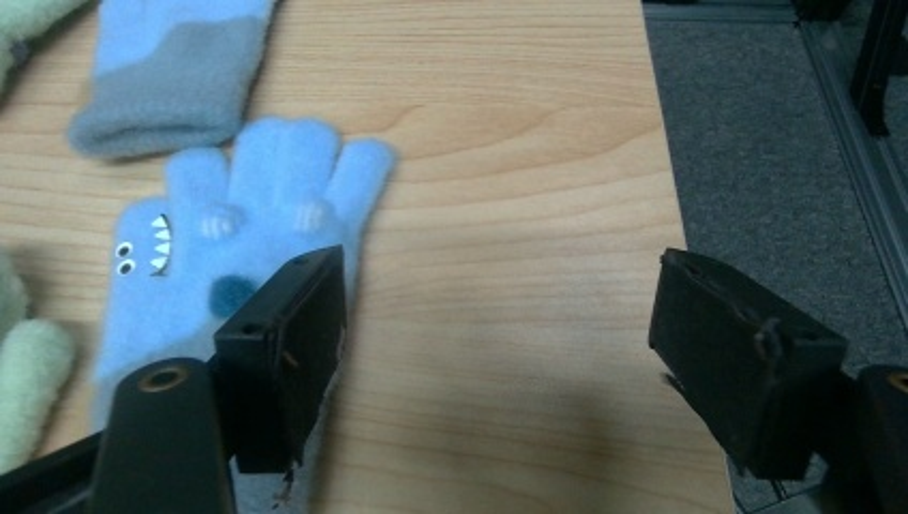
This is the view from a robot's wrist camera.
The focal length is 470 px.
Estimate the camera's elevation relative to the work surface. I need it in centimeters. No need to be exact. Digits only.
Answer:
13
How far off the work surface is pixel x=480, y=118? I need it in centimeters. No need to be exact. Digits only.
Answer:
0
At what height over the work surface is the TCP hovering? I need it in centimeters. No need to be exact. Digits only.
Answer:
3
